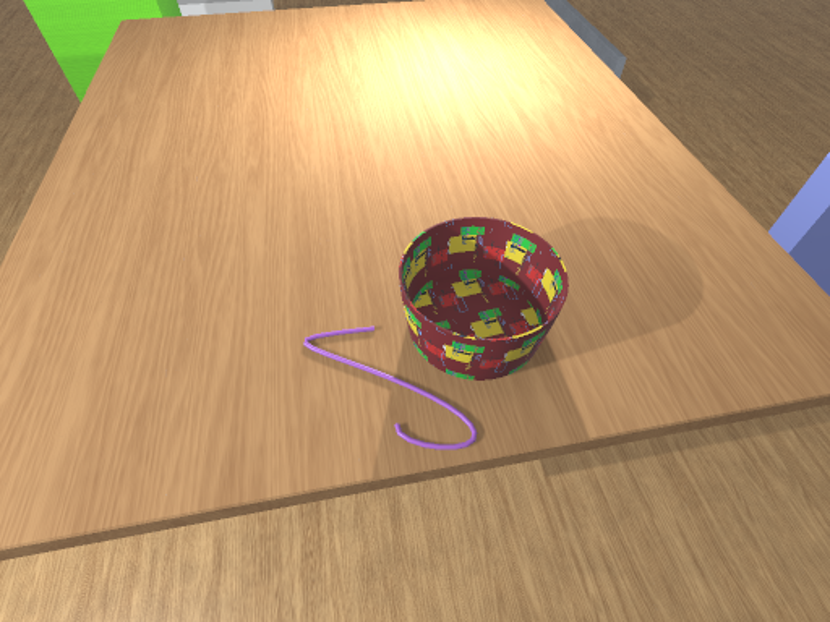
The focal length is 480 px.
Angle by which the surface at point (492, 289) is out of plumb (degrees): 89
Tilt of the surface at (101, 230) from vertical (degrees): 90
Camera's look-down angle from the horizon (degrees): 51
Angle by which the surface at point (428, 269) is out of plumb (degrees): 7
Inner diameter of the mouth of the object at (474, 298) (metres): 0.168
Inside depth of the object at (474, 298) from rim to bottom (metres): 0.084
